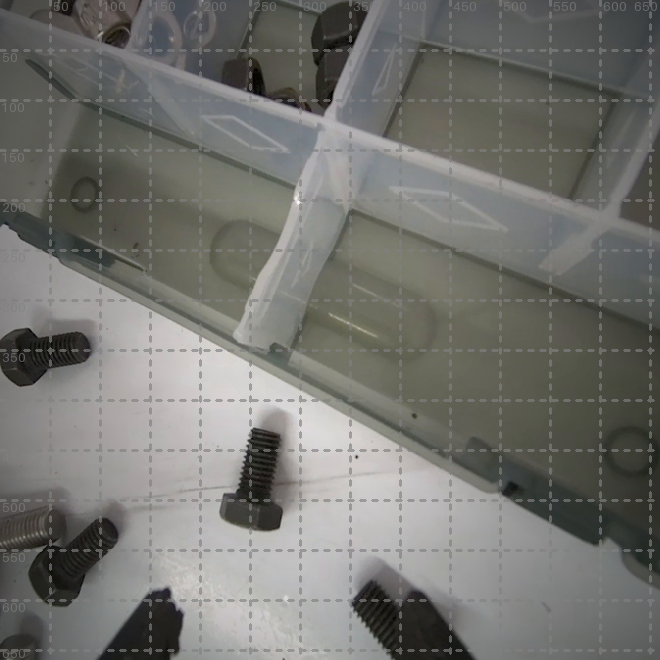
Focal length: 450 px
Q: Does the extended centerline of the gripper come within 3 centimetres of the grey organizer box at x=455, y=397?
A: no
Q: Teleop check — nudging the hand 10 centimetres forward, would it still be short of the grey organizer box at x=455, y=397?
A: no
